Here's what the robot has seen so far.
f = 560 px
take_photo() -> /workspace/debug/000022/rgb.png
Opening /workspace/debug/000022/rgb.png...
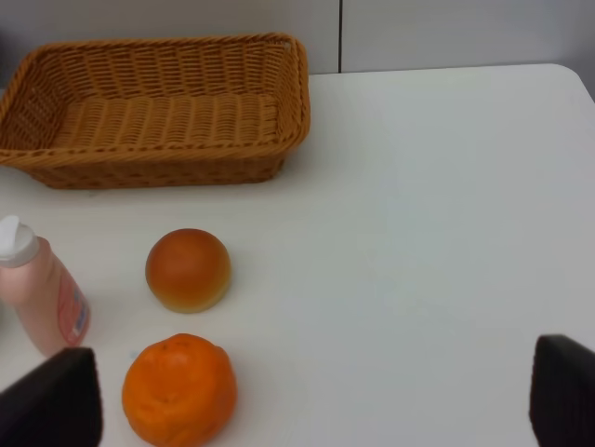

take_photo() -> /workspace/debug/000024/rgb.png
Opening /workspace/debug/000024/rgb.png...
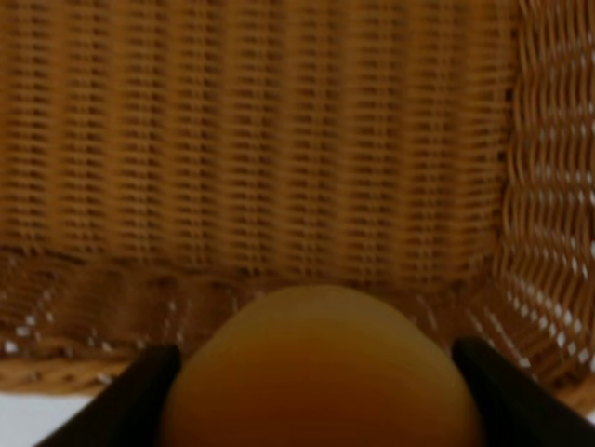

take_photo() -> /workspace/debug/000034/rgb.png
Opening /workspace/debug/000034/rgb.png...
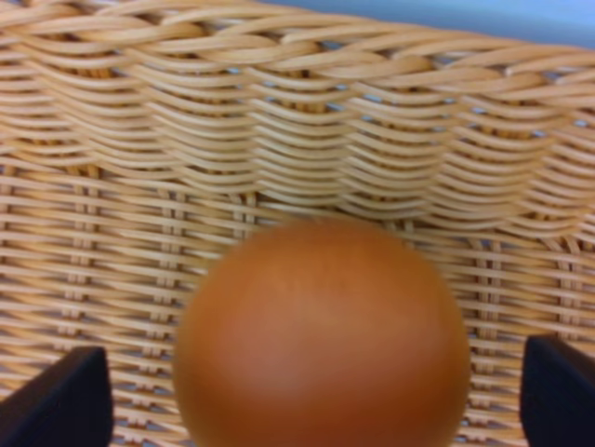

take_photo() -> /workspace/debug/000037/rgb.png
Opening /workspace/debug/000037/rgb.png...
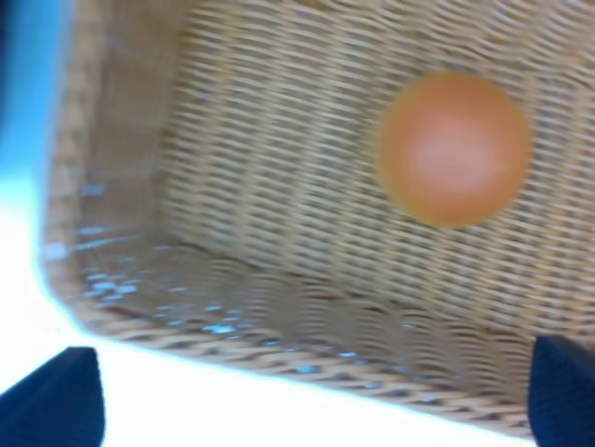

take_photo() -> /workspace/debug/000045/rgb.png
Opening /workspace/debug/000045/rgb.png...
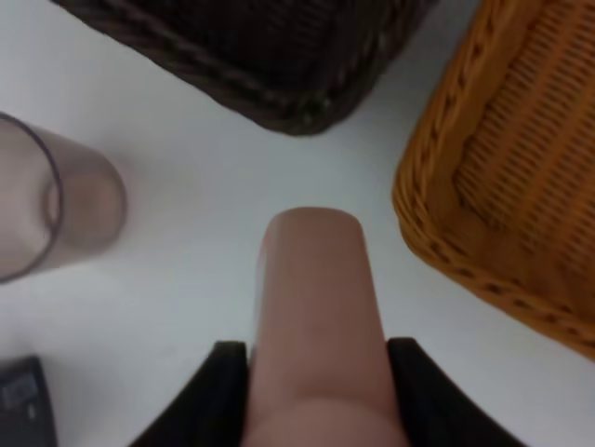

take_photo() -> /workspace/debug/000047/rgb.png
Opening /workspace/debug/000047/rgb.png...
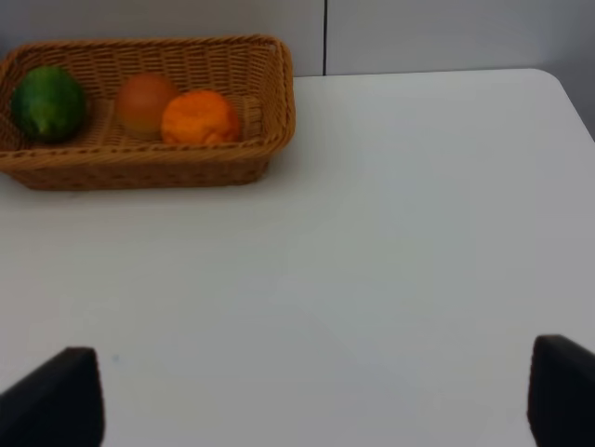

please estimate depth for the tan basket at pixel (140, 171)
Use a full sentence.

In camera coordinates, the tan basket at pixel (140, 171) has a depth of 50.7 cm.

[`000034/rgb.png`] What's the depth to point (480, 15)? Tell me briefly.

The z-distance from the camera to point (480, 15) is 13.6 cm.

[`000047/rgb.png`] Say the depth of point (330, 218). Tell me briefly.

The photo places point (330, 218) at a depth of 51.4 cm.

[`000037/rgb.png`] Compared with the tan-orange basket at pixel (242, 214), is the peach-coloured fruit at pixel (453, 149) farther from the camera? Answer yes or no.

No

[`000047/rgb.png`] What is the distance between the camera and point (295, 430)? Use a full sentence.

The estimated depth of point (295, 430) from the camera is 38.0 cm.

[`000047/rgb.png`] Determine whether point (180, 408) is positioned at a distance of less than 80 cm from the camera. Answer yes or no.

Yes

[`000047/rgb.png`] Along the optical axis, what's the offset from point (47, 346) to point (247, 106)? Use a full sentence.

The difference in camera distance, point (247, 106) minus point (47, 346), is 19.1 cm.

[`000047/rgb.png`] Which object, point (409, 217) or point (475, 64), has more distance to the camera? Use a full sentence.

Of point (409, 217) and point (475, 64), the camera is farther from point (475, 64).

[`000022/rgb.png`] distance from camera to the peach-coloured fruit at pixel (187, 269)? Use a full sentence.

Looking through the camera, the peach-coloured fruit at pixel (187, 269) is about 41.9 cm away.

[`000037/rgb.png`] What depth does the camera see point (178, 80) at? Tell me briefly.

Point (178, 80) has a depth from the camera of 25.9 cm.

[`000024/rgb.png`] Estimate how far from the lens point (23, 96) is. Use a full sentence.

Relative to the camera, point (23, 96) sits at a depth of 24.6 cm.

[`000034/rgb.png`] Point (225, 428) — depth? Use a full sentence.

The distance from the camera to point (225, 428) comes out to 12.8 cm.

